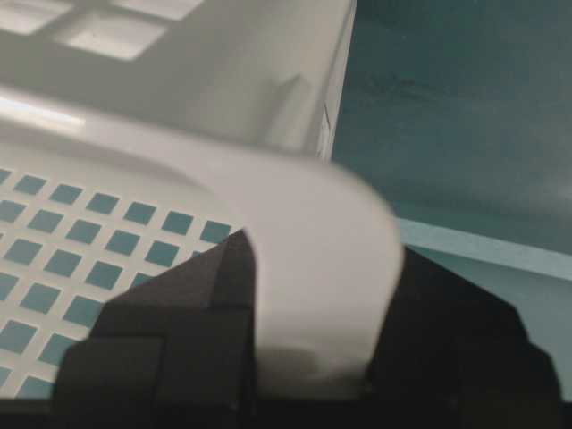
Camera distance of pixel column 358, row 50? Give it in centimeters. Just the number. 20.1
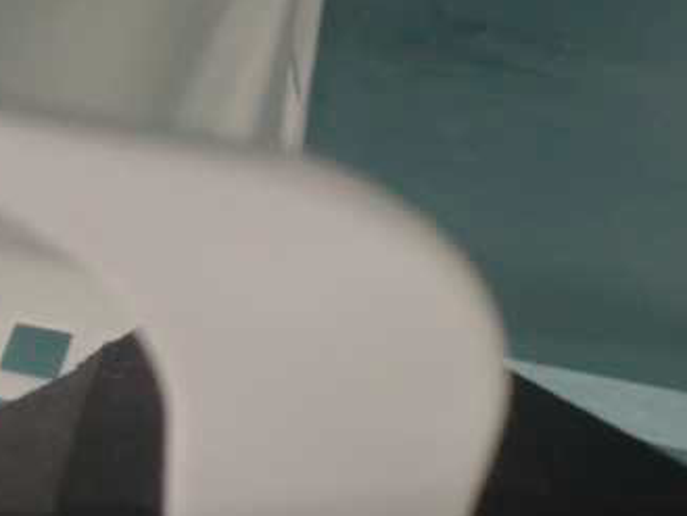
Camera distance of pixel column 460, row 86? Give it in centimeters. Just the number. 20.6
